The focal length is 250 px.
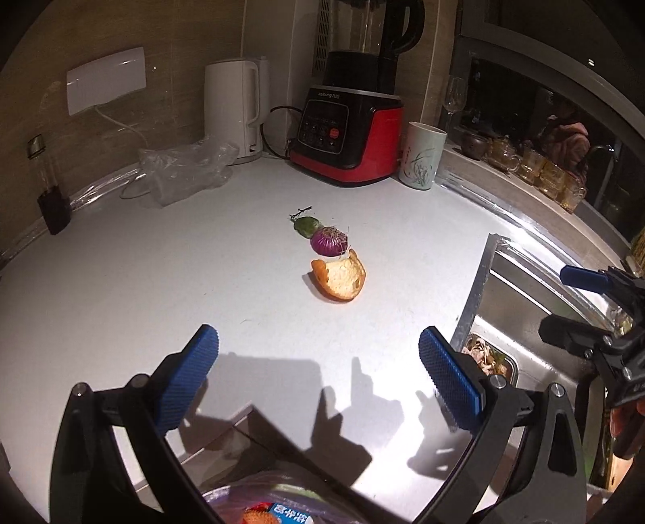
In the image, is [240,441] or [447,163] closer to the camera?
[240,441]

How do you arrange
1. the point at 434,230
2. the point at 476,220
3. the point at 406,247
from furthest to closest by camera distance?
the point at 476,220, the point at 434,230, the point at 406,247

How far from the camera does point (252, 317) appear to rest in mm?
234

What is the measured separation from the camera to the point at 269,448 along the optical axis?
0.145 metres

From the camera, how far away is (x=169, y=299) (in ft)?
0.773

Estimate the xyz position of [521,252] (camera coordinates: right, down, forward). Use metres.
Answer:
(0.411, -0.020, 0.376)

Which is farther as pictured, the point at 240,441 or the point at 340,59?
the point at 340,59

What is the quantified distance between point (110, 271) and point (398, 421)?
1.244 ft

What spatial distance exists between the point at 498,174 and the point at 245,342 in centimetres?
59.1

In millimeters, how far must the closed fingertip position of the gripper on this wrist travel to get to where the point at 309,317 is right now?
111

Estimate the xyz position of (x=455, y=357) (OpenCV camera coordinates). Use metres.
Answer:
(0.054, 0.038, 0.082)

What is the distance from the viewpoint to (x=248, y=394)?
0.176m

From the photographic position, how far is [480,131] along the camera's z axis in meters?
0.521

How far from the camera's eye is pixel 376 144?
1.399ft

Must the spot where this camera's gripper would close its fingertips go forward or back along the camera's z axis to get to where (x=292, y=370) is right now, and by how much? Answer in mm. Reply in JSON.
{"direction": "forward", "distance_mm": 67}

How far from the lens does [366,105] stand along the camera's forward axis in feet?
1.226

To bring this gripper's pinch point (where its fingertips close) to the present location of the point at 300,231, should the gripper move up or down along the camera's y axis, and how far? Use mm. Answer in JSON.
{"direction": "up", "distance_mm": 77}

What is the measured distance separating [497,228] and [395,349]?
396 mm

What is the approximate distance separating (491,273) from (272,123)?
0.609 metres

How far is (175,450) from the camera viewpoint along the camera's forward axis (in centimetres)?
12.7

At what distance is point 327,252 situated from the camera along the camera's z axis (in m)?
0.308

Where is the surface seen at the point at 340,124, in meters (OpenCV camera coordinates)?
(0.041, -0.252, 0.403)

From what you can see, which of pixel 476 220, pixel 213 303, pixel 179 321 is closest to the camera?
pixel 179 321

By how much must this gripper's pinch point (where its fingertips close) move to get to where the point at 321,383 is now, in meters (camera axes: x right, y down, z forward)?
(0.003, 0.067, 0.060)

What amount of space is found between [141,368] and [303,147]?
1.554ft

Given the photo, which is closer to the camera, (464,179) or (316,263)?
(316,263)

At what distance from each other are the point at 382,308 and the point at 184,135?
61.4 centimetres
